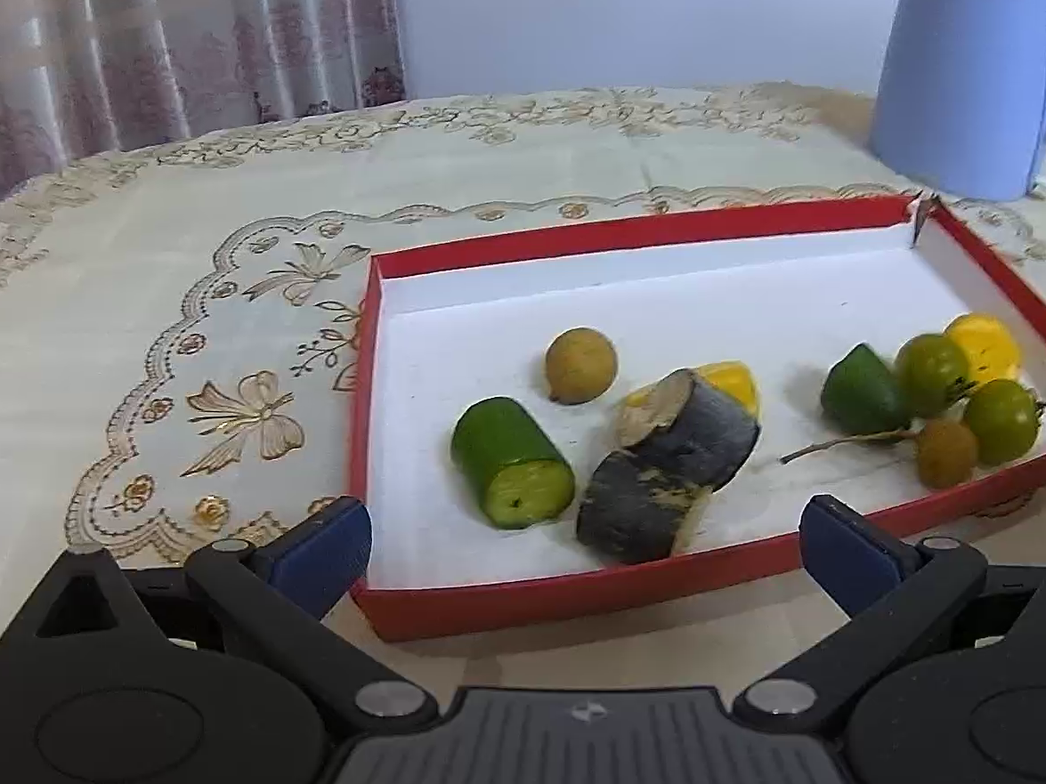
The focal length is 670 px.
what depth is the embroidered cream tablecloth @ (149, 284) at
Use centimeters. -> 36.3 centimeters.
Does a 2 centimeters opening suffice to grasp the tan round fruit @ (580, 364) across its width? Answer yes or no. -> No.
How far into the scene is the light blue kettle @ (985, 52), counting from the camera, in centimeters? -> 39.5 centimeters.
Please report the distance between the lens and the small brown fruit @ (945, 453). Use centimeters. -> 22.6 centimeters.
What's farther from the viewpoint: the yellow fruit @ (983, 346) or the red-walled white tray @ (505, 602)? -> The yellow fruit.
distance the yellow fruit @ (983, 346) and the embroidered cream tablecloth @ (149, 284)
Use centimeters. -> 47.9 centimeters.
